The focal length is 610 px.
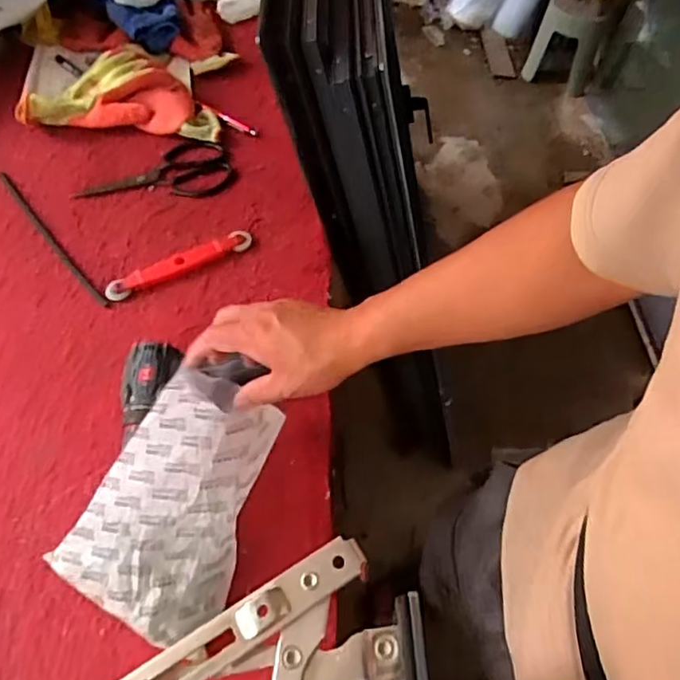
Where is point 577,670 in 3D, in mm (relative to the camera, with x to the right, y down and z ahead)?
(147, 202, 382)

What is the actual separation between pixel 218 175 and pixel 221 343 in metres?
0.431

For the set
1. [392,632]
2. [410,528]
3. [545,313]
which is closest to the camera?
[392,632]

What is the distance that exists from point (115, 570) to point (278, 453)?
0.590ft

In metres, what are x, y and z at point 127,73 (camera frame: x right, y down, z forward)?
(-0.348, -0.440, 0.997)

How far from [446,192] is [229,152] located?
1.264 metres

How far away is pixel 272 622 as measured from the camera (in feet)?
0.977

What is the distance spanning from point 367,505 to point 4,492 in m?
0.953

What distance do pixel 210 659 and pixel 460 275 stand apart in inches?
12.40

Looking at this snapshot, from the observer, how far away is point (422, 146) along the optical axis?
2175mm

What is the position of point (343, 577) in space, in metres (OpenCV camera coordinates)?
(0.003, 0.114, 0.307)

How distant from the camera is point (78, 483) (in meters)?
0.692

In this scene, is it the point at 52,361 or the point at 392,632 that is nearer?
the point at 392,632

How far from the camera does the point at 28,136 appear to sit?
0.979 metres

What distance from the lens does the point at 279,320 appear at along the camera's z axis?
0.564 metres

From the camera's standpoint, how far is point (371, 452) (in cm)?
151.8

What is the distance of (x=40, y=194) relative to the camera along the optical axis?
0.909m

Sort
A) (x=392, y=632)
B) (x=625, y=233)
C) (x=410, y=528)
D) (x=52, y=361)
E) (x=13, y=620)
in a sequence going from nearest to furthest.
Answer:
(x=392, y=632) → (x=625, y=233) → (x=13, y=620) → (x=52, y=361) → (x=410, y=528)

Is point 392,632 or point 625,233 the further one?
point 625,233

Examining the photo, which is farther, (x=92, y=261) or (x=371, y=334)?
(x=92, y=261)

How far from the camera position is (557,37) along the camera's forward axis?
2454mm

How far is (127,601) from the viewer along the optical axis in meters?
0.587

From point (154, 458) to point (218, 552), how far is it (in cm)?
10.1
